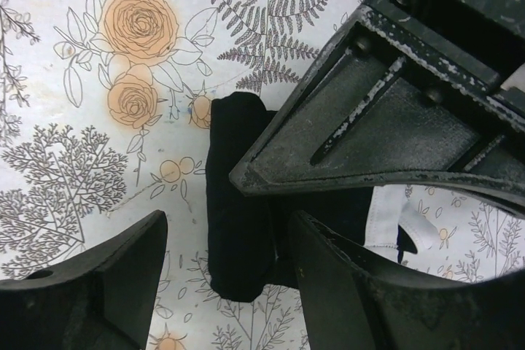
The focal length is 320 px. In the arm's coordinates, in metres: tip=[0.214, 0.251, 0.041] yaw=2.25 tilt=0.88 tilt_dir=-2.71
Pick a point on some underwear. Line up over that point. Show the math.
Underwear: pixel (237, 211)
Spot straight below the gripper: (227, 217)
Error right in the picture ≈ 0.004 m
Error up in the picture ≈ 0.002 m
Picture right, in the arm's axes = (cos(yaw), sin(yaw)) = (cos(2.25), sin(2.25)) = (-0.628, 0.778)
Picture up, in the arm's axes = (-sin(yaw), cos(yaw)) = (-0.778, -0.628)
Move = error right · picture right + error up · picture up = 0.004 · (-0.628, 0.778) + 0.002 · (-0.778, -0.628) = (-0.004, 0.002) m
Target = tip + move = (0.214, 0.251) + (-0.004, 0.002) = (0.210, 0.253) m
Length of the move = √((-0.004)² + 0.002²) = 0.004 m
Already lined up (within 0.02 m)? 0.004 < 0.02, so yes
